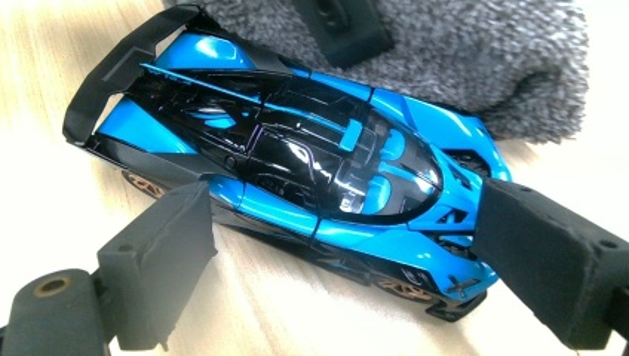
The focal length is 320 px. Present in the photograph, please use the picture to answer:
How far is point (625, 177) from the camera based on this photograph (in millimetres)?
132

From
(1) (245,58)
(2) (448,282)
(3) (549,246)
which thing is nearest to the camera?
(3) (549,246)

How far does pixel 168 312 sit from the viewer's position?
2.68 inches

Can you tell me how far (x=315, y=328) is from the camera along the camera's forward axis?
4.02 inches

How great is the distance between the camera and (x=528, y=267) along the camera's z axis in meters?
0.068

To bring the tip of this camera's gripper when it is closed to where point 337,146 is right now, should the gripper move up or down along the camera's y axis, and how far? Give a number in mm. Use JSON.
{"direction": "up", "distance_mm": 18}

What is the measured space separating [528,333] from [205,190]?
4.33 inches

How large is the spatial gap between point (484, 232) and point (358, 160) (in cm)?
3.9

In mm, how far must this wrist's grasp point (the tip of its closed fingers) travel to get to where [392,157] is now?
24

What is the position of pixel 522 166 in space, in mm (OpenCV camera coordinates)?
(87, -5, 133)

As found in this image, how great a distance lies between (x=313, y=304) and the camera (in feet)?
0.346

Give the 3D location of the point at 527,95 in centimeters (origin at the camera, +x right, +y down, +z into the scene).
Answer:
(7.1, -2.8, 10.6)

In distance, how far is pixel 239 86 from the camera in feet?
0.352

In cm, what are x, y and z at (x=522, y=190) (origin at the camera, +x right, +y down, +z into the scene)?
(5.1, 0.3, 7.7)

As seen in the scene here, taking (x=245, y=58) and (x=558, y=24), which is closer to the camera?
(x=558, y=24)

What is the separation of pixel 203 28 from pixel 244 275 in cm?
9.1

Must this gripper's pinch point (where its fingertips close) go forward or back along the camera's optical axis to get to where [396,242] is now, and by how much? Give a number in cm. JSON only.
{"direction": "back", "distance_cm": 2.2}

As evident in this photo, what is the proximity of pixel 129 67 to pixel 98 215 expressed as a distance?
0.180 feet

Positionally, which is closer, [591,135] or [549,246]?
[549,246]

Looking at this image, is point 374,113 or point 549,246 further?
point 374,113

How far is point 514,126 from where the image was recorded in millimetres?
113

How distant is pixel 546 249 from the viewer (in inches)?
2.52

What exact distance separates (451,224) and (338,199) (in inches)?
1.37

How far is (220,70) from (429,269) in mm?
94

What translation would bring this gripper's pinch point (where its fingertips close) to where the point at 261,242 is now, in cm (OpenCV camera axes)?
(-2.7, 1.4, 0.2)

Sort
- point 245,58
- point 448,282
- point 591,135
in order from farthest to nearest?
point 591,135 > point 245,58 > point 448,282

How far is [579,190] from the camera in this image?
128mm
